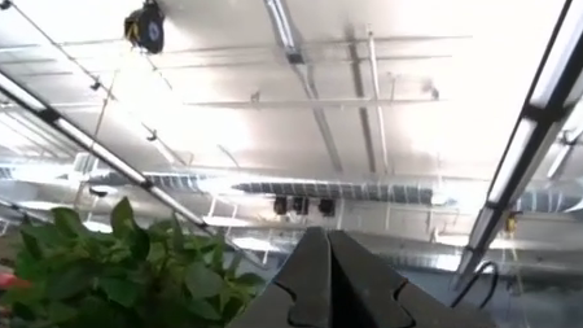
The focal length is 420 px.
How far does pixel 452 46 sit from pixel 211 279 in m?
2.65

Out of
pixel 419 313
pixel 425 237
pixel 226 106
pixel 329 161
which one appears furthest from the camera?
pixel 425 237

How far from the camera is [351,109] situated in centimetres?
339.8

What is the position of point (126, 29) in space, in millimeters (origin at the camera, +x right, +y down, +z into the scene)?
(-1117, -909, 2857)

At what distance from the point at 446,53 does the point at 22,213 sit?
5301 millimetres

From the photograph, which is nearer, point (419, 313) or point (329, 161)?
point (419, 313)

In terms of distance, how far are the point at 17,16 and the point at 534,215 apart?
485.4 centimetres

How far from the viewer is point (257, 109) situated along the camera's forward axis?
365.5cm

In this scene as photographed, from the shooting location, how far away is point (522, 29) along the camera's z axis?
236.2cm

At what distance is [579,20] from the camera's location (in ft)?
4.11

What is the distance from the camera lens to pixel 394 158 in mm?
3969

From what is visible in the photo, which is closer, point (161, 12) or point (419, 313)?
point (419, 313)

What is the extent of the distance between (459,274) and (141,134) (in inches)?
152.97

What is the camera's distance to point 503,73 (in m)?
2.71

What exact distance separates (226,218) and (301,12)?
11.196 feet

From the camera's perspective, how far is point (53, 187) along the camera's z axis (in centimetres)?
500.1

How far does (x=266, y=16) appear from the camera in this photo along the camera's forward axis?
8.941 feet

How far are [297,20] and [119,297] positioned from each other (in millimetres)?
2615

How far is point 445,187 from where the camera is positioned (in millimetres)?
4017

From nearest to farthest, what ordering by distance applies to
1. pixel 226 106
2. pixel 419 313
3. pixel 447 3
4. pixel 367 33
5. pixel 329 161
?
pixel 419 313, pixel 447 3, pixel 367 33, pixel 226 106, pixel 329 161

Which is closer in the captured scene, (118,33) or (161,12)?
(161,12)

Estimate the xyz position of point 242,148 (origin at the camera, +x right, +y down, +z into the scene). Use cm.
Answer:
(-50.0, -15.6, 433.4)

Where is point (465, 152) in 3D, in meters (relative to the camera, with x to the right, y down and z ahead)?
(1.506, -0.098, 3.634)
